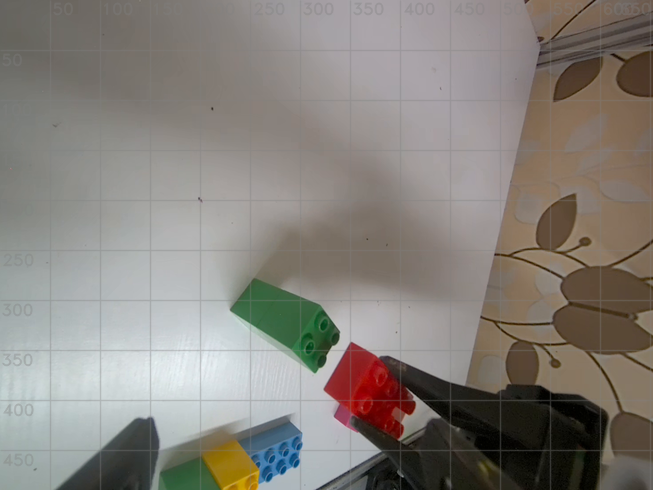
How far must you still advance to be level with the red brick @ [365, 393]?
about 0.066 m
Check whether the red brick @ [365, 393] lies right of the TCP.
yes
